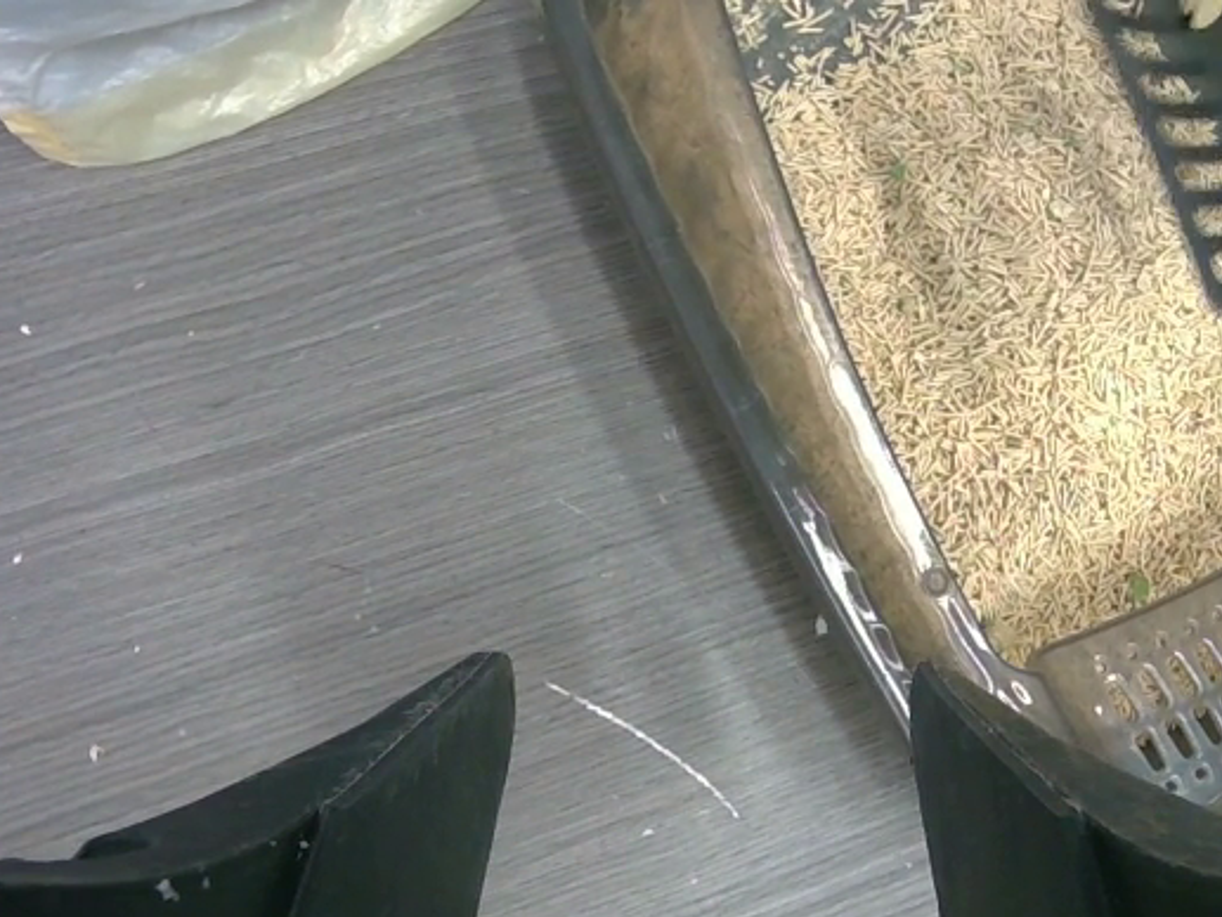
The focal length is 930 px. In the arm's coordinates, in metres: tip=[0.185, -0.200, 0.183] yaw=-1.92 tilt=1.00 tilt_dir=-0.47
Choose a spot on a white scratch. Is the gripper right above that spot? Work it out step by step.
White scratch: at (561, 691)
Spot straight below the gripper: (624, 673)
Offset right in the image ~ -0.021 m
Offset up in the image ~ -0.006 m
Image right, in the arm's axes = (cos(yaw), sin(yaw)) = (cos(-1.92), sin(-1.92)) = (-0.342, -0.940)
Image up, in the arm's axes = (-sin(yaw), cos(yaw)) = (0.940, -0.342)
Move = offset right * image right + offset up * image up = -0.021 * (-0.342, -0.940) + (-0.006) * (0.940, -0.342) = (0.002, 0.022) m
New position = tip + move = (0.185, -0.200) + (0.002, 0.022) = (0.187, -0.178) m
Distance to move = sqrt(0.002**2 + 0.022**2) = 0.022 m
Lined up (within 0.02 m)? 0.022 >= 0.02, so no
